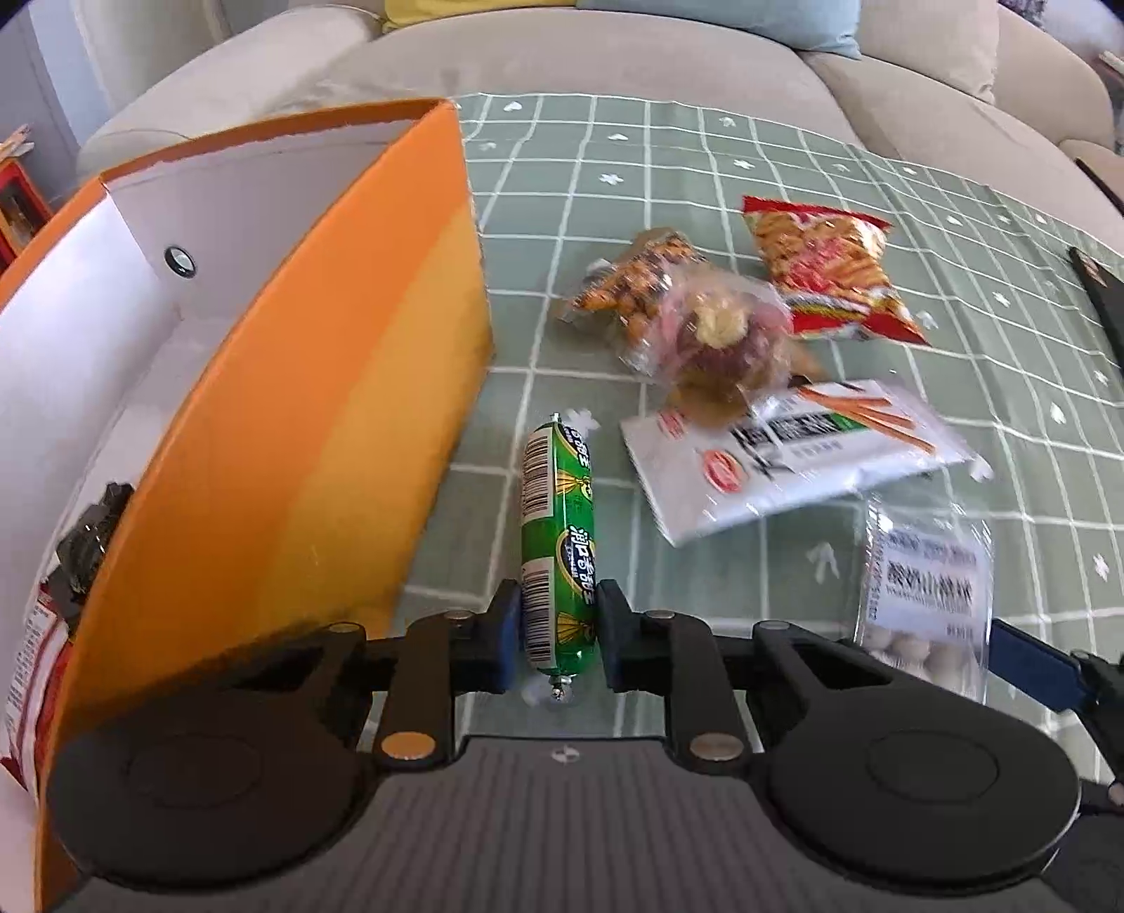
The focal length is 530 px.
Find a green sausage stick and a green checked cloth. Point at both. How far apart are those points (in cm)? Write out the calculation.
Green sausage stick: at (557, 520), depth ≈ 14.9 cm
Green checked cloth: at (704, 176), depth ≈ 31.0 cm
Gap in the image plane ≈ 23.6 cm
Depth gap = 31.0 - 14.9 = 16.1 cm
Straight-line distance = sqrt(gap in the image plane^2 + depth gap^2) = sqrt(23.6^2 + 16.1^2) = 28.6 cm
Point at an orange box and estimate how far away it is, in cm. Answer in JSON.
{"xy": [282, 421], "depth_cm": 9.3}
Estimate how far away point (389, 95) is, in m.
0.410
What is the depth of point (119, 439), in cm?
20.8
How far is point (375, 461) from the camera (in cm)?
13.6
